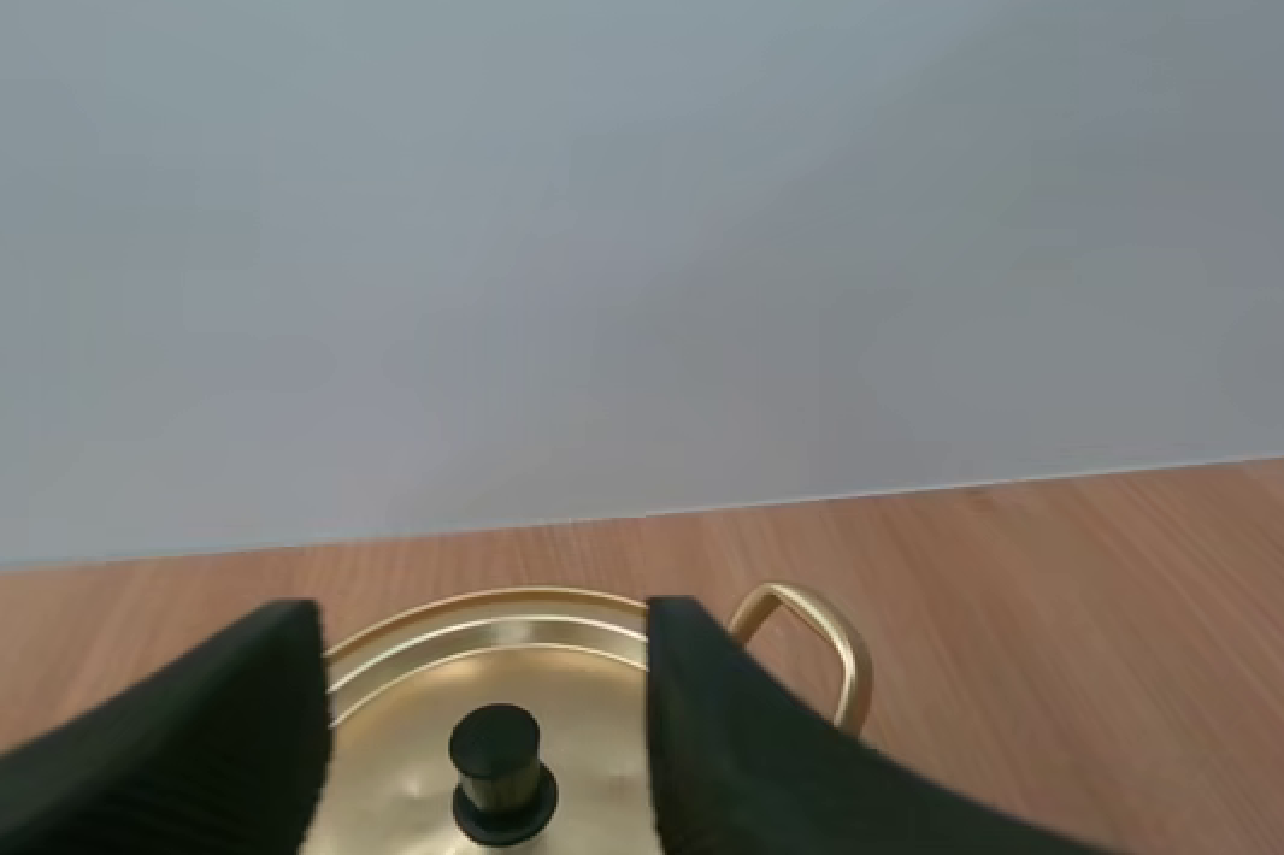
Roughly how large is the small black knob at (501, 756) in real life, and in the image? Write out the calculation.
Actual span: about 3.3 cm
Edges: (498, 704), (508, 843)
Span in pixels = sqrt((508 - 498)^2 + (843 - 704)^2) = 139 px
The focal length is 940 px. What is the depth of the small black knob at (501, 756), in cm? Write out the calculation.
Depth = focal length * actual span / span in pixels = 940 * 3.3 / 139 = 22.3 cm
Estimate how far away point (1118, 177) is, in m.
0.381
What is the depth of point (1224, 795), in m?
0.305
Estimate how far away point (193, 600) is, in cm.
42.8
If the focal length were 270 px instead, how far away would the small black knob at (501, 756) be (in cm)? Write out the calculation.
Depth = focal length * actual span / span in pixels = 270 * 3.3 / 139 = 6.4 cm
